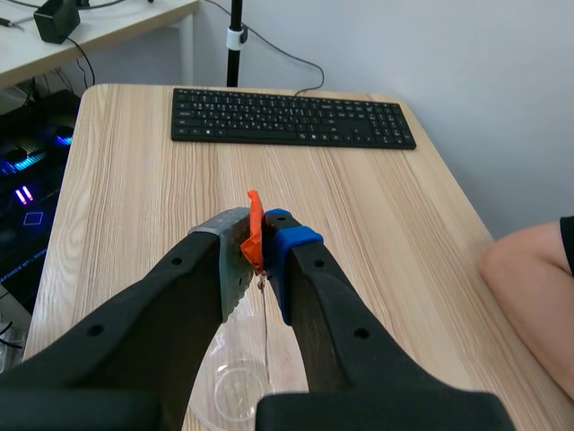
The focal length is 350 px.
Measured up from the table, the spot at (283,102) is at 0.02 m.
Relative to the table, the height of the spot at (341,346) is 0.31 m.
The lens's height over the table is 0.38 m.
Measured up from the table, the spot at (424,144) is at 0.00 m.
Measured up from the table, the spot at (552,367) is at 0.02 m.
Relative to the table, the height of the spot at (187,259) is 0.29 m.
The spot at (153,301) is 0.30 m above the table.
